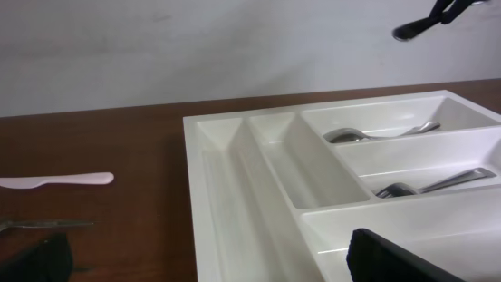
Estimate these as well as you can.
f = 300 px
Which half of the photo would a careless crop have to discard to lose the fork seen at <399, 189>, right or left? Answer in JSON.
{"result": "right"}
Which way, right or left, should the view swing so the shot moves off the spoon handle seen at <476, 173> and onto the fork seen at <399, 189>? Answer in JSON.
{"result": "left"}
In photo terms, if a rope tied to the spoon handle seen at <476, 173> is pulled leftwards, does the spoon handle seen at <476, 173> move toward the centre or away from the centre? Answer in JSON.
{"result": "toward the centre"}
